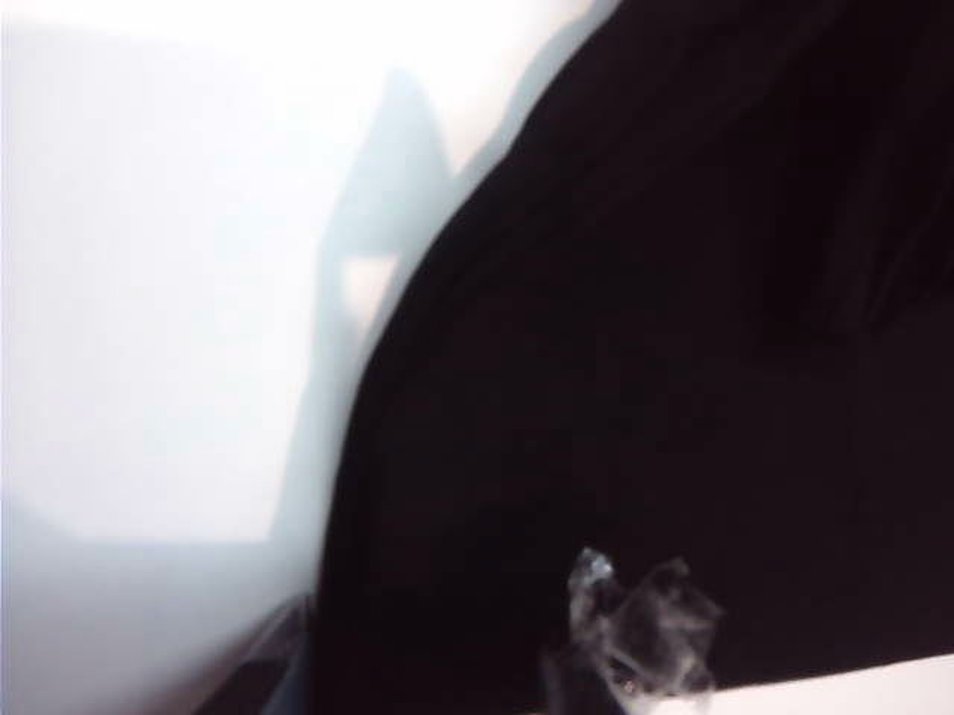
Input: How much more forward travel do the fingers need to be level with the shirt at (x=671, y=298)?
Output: 51 mm.
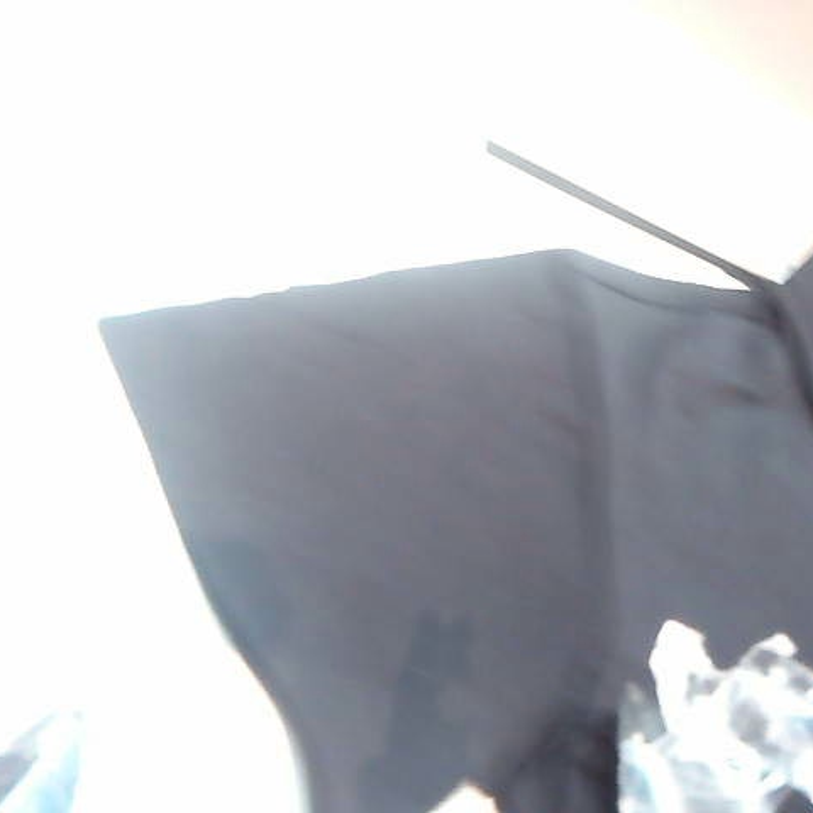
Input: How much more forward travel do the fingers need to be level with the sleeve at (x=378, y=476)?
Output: 134 mm.
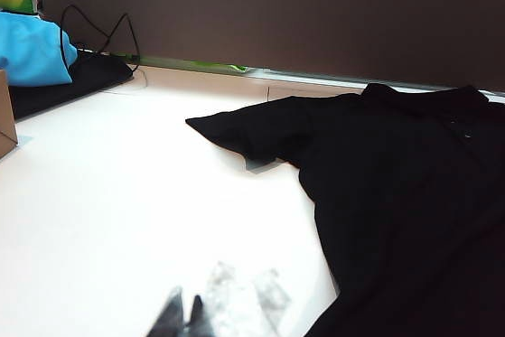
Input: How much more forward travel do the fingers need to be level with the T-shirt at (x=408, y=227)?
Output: 220 mm.
